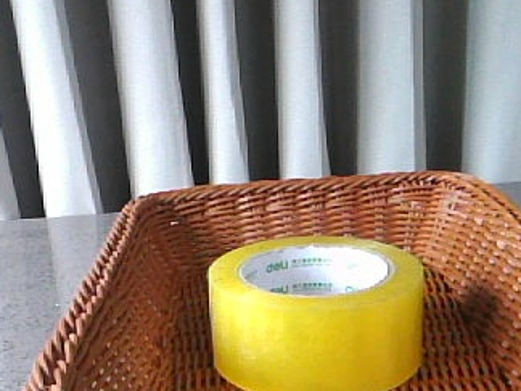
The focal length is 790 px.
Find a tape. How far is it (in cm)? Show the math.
Pixel: (317, 314)
Edge pixels: (211, 319), (422, 319)
Span in pixels = 422 − 211 = 211 px
True span ≈ 10.4 cm
Depth = focal length × true span ÷ span in pixels = 790 × 10.4 ÷ 211 = 38.9 cm
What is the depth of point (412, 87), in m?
0.73
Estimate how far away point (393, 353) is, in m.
0.37
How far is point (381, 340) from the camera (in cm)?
36.6
